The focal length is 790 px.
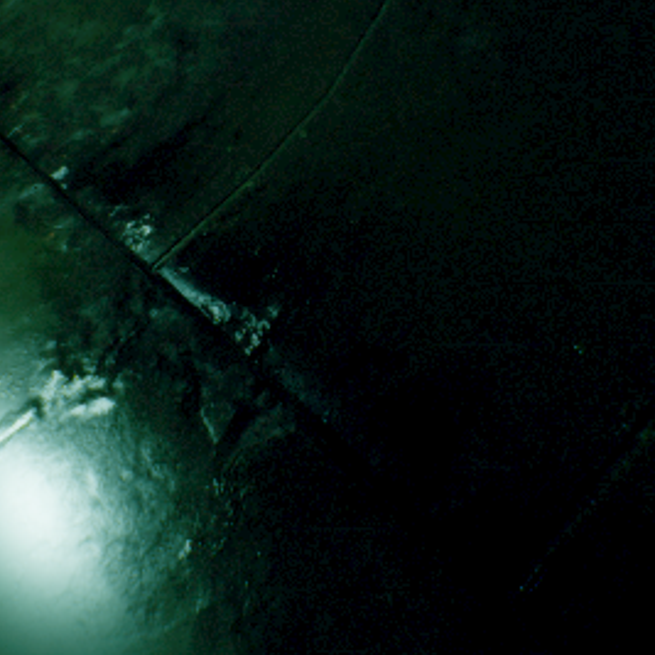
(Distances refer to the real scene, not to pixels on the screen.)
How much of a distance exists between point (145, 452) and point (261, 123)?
102 centimetres

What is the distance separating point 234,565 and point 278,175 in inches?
40.3

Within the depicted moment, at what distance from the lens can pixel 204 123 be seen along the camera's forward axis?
8.06 feet

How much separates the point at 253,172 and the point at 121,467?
2.87ft

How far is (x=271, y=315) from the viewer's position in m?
1.89

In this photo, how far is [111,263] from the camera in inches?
95.7

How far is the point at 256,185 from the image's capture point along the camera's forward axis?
219 cm

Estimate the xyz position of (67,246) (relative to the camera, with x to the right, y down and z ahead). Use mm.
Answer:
(-872, -286, 2569)

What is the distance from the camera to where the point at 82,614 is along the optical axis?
1731mm

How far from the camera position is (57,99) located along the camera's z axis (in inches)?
117

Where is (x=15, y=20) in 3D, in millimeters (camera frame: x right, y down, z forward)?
(-1564, -1548, 3651)

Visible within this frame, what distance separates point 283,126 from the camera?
2266mm

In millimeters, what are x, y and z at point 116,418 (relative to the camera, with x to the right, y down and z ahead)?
(-539, 212, 2030)

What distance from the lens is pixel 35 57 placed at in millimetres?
3308

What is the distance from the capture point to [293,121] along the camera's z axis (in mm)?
2256
